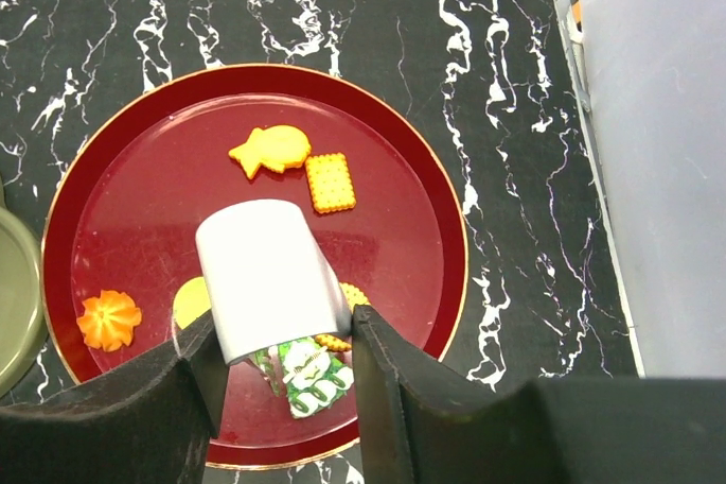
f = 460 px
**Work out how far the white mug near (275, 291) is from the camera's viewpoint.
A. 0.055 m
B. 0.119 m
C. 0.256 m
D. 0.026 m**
B. 0.119 m

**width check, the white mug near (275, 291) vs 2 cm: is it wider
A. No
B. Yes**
B. Yes

